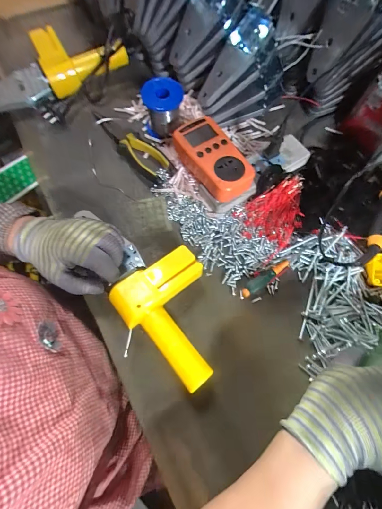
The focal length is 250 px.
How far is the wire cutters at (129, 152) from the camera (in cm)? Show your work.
Edges: (94, 114), (161, 182)
Actual size ≈ 15.6 cm
Size in pixels = √((161 − 94)² + (182 − 114)²) = 95 px
Distance from the camera = focal length × actual size ÷ size in pixels = 250 × 15.6 ÷ 95 = 41.1 cm
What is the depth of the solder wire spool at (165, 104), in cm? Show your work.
Edges: (162, 77), (162, 138)
Actual size ≈ 9.7 cm
Size in pixels = 138 − 77 = 61 px
Distance from the camera = focal length × actual size ÷ size in pixels = 250 × 9.7 ÷ 61 = 39.8 cm
